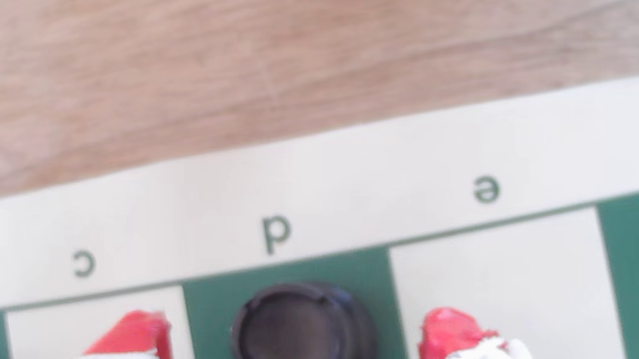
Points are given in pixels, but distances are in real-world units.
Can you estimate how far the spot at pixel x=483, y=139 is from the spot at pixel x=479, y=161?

approximately 0.4 cm

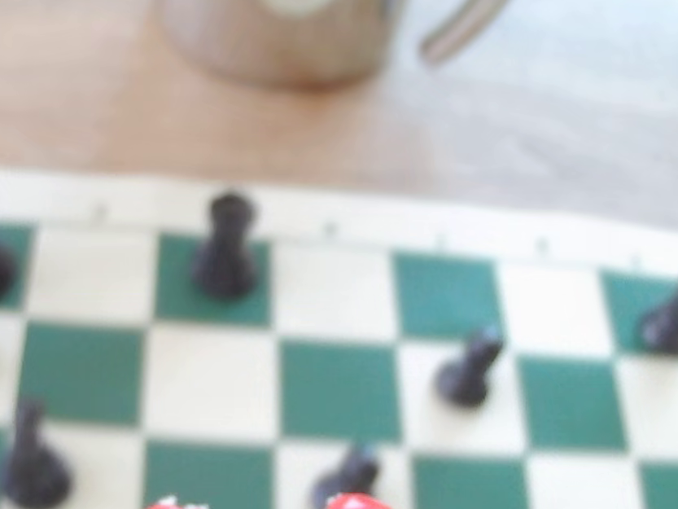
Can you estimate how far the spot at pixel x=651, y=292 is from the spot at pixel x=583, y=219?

approximately 3.8 cm

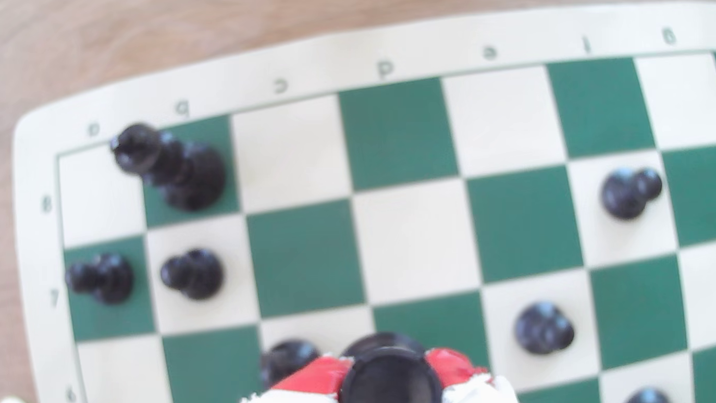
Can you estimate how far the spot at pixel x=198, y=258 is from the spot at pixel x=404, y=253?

approximately 6.9 cm

